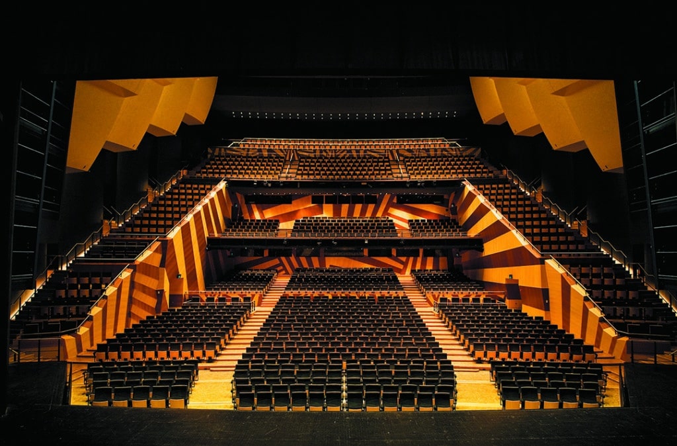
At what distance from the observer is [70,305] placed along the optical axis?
12.5 metres

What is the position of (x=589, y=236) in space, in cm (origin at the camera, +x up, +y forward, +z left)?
(-55, 1752, -1025)

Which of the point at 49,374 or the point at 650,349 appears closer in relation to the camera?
the point at 49,374

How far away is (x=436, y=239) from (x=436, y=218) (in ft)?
18.7

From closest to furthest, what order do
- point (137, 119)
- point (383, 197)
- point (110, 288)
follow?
1. point (110, 288)
2. point (137, 119)
3. point (383, 197)

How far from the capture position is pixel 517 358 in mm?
10586

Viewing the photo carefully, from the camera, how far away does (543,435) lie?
14.2ft

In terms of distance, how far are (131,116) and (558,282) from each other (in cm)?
1641

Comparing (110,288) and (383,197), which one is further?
(383,197)

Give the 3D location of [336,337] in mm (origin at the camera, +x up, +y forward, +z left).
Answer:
(-3045, 11445, 44)

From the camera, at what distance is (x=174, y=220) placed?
63.9 feet

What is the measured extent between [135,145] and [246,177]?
24.9ft

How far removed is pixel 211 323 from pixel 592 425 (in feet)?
35.2

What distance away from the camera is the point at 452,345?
12.2 meters

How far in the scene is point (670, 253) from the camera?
7.96 meters

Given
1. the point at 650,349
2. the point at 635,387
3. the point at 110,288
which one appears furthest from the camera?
the point at 110,288

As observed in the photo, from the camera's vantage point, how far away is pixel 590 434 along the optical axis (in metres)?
4.33

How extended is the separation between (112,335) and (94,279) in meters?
2.32

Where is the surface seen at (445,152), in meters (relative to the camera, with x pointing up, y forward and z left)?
(4.56, 27.77, -6.96)

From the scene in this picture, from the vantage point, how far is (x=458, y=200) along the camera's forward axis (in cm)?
2483

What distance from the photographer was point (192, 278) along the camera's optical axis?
60.6 feet

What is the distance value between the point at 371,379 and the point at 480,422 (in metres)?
3.40

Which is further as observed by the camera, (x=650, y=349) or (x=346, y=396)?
(x=650, y=349)
